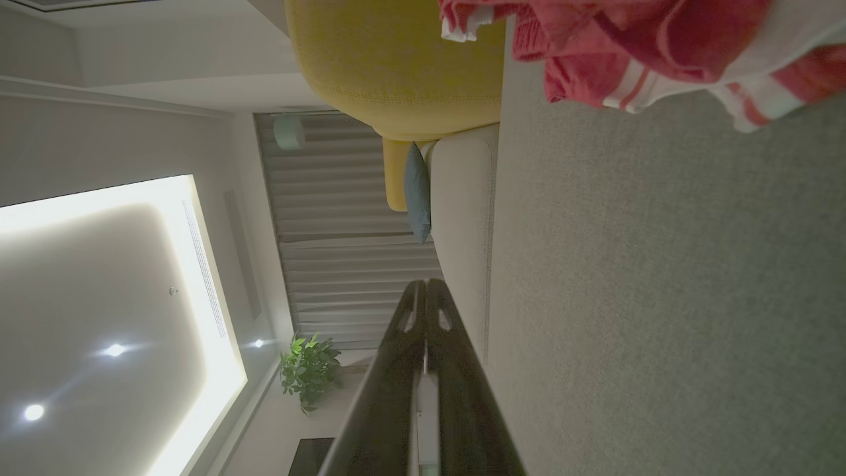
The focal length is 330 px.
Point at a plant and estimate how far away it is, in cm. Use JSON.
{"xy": [309, 365], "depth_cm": 362.5}
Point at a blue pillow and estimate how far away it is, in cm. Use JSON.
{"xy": [415, 184], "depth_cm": 179.2}
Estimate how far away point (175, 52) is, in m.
1.604
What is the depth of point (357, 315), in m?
4.356
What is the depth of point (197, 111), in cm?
286.1
